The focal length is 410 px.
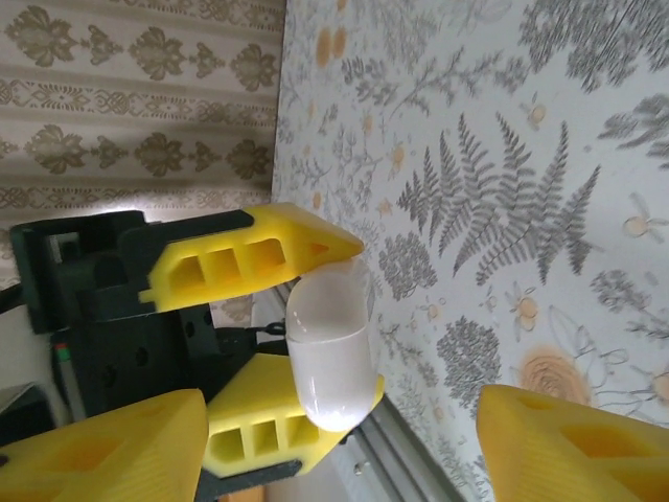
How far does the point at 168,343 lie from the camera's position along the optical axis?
15.4 centimetres

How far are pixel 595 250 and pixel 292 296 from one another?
0.15 metres

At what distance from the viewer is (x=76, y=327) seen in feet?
0.41

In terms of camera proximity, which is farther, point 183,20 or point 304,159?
point 183,20

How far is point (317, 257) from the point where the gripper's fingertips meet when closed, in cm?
4.7

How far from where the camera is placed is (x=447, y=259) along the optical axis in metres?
0.27

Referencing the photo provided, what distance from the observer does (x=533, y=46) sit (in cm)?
20.5

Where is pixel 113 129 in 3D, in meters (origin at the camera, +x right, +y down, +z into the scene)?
(-0.323, -0.175, 0.583)

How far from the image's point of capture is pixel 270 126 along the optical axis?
67.1 centimetres

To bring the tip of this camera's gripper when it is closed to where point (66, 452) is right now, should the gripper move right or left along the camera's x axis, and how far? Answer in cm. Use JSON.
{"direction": "left", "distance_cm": 4.6}

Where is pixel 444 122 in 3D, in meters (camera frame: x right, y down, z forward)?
(0.070, -0.084, 0.268)

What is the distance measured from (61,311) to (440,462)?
26.3cm

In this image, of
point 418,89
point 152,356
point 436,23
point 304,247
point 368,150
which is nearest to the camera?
point 304,247

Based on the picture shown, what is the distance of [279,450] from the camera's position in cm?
12.8

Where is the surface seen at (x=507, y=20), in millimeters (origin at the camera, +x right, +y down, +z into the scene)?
(92, -125, 219)

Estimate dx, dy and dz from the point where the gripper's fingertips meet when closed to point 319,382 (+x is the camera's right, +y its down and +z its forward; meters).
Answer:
(-0.006, -0.002, 0.011)

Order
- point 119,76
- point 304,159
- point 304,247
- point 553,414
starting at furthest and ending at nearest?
point 119,76, point 304,159, point 304,247, point 553,414

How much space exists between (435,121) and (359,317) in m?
0.21

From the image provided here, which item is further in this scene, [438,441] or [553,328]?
[438,441]

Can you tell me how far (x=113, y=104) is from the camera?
571mm

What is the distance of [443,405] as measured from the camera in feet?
0.93

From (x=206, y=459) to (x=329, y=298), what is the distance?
0.07 metres

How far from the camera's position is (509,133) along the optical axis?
22.1 centimetres

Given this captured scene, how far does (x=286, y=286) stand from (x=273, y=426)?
0.46 metres

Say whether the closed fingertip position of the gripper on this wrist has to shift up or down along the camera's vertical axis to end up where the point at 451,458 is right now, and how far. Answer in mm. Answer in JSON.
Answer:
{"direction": "down", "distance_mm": 107}

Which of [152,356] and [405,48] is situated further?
[405,48]

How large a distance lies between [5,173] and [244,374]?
1.980 ft
